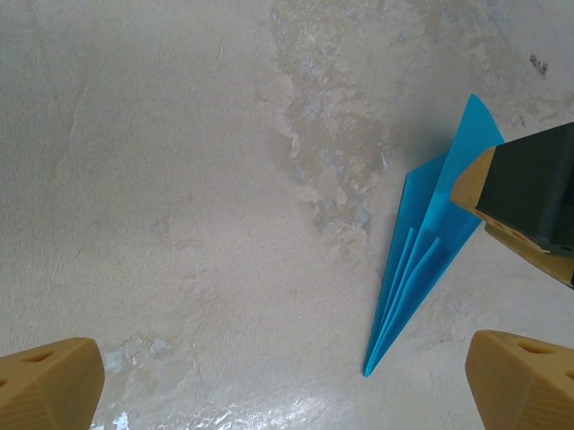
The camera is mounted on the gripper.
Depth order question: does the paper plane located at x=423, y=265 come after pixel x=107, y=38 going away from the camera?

Yes

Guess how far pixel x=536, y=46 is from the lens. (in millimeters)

376 mm or so.

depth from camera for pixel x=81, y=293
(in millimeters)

It's about 160 mm away.

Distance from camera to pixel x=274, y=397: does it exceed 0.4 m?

No

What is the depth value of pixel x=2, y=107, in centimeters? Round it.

The depth is 15 cm.

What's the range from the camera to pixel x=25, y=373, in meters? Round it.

0.07 m or so.

